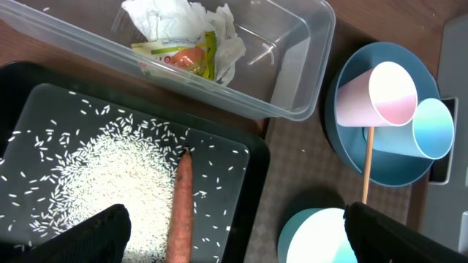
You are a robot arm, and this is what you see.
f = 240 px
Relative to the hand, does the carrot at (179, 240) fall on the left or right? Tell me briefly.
The carrot at (179, 240) lies to the gripper's left.
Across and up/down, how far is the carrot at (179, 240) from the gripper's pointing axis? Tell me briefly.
Shift 5.9 centimeters left and 14.1 centimeters down.
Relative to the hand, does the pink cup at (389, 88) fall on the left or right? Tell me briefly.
The pink cup at (389, 88) lies to the gripper's right.
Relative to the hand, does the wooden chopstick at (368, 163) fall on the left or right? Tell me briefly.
The wooden chopstick at (368, 163) lies to the gripper's right.
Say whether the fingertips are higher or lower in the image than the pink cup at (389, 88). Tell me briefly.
In the image, the fingertips appear lower than the pink cup at (389, 88).
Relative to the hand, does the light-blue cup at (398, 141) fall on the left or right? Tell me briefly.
The light-blue cup at (398, 141) lies to the gripper's right.
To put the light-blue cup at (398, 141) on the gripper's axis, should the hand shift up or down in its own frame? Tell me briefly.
Move down.
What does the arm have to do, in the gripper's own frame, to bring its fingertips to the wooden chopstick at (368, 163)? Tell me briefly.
Shift 16.4 centimeters right, 9.0 centimeters down and 17.4 centimeters forward.
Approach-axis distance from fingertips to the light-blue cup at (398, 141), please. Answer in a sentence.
The gripper's remaining advance to be level with the light-blue cup at (398, 141) is 20.2 centimeters.
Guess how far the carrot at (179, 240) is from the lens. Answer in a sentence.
The camera is separated from the carrot at (179, 240) by 25.0 centimeters.
